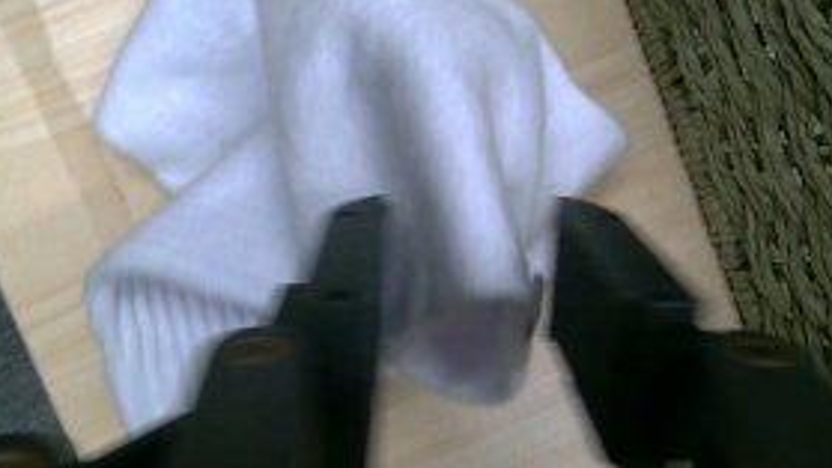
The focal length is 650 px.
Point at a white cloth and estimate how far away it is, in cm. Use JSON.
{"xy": [335, 76], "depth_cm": 11.1}
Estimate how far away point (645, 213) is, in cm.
17.8
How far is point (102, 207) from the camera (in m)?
0.16
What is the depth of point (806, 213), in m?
0.14
